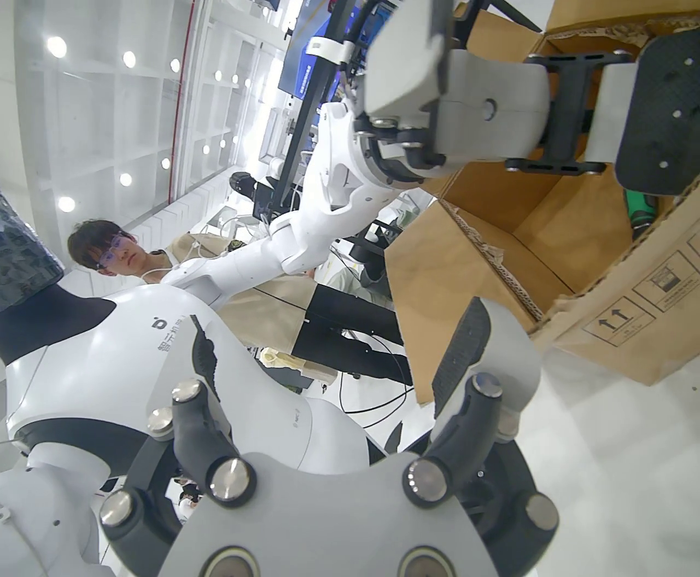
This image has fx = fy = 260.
| camera range to pixel 453,371 | 8.5cm |
| nearer of pixel 595,64 and pixel 241,367 | pixel 595,64 |
| depth to pixel 343,300 | 125.2cm |
| viewer distance to pixel 544,363 | 34.5cm |
| distance camera to pixel 175,62 | 392.9cm |
